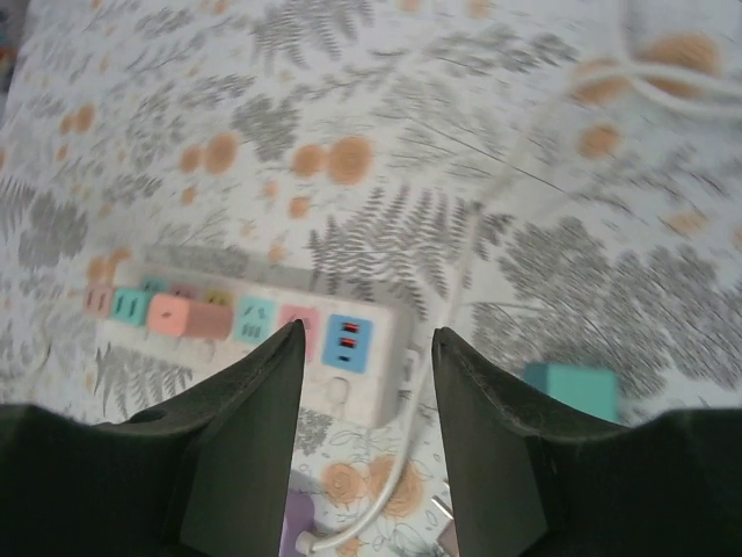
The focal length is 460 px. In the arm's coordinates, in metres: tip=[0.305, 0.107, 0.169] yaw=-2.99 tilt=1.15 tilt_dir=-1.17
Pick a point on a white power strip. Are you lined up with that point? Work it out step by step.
White power strip: at (356, 339)
Spot straight below the gripper: (489, 355)
Gap right in the picture ~ -0.077 m
Gap up in the picture ~ 0.010 m
Picture right, in the arm's axes = (cos(yaw), sin(yaw)) = (cos(-2.99), sin(-2.99)) = (-0.989, -0.151)
Picture up, in the arm's axes = (-sin(yaw), cos(yaw)) = (0.151, -0.989)
Move = gap right * picture right + gap up * picture up = -0.077 * (-0.989, -0.151) + 0.010 * (0.151, -0.989) = (0.078, 0.002) m
Target = tip + move = (0.305, 0.107) + (0.078, 0.002) = (0.383, 0.109) m
Distance to move = sqrt(0.078**2 + 0.002**2) = 0.078 m
Lined up (within 0.02 m)? 0.078 >= 0.02, so no
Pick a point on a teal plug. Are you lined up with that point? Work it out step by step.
Teal plug: at (588, 389)
Spot straight below the gripper: (489, 355)
Gap right in the picture ~ 0.057 m
Gap up in the picture ~ -0.020 m
Picture right, in the arm's axes = (cos(yaw), sin(yaw)) = (cos(-2.99), sin(-2.99)) = (-0.989, -0.151)
Picture up, in the arm's axes = (-sin(yaw), cos(yaw)) = (0.151, -0.989)
Move = gap right * picture right + gap up * picture up = 0.057 * (-0.989, -0.151) + (-0.020) * (0.151, -0.989) = (-0.059, 0.011) m
Target = tip + move = (0.305, 0.107) + (-0.059, 0.011) = (0.246, 0.118) m
Distance to move = sqrt((-0.059)**2 + 0.011**2) = 0.060 m
Lined up (within 0.02 m)? 0.060 >= 0.02, so no
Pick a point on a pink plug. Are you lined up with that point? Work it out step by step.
Pink plug: at (174, 316)
Spot straight below the gripper: (489, 355)
Gap right in the picture ~ -0.200 m
Gap up in the picture ~ 0.027 m
Picture right, in the arm's axes = (cos(yaw), sin(yaw)) = (cos(-2.99), sin(-2.99)) = (-0.989, -0.151)
Picture up, in the arm's axes = (-sin(yaw), cos(yaw)) = (0.151, -0.989)
Move = gap right * picture right + gap up * picture up = -0.200 * (-0.989, -0.151) + 0.027 * (0.151, -0.989) = (0.202, 0.003) m
Target = tip + move = (0.305, 0.107) + (0.202, 0.003) = (0.507, 0.110) m
Distance to move = sqrt(0.202**2 + 0.003**2) = 0.202 m
Lined up (within 0.02 m)? 0.202 >= 0.02, so no
